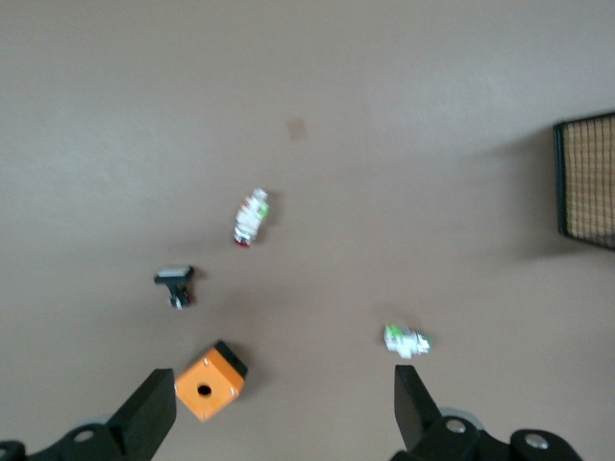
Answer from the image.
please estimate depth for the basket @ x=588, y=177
48 cm
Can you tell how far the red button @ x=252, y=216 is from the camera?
51 cm
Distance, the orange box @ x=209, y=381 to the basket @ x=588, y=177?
58 cm
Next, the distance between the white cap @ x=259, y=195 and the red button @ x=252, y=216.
3 cm
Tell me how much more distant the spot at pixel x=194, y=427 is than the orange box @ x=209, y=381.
9 cm
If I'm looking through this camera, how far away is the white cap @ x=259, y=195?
52 cm
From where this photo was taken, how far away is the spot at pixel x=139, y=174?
55 cm
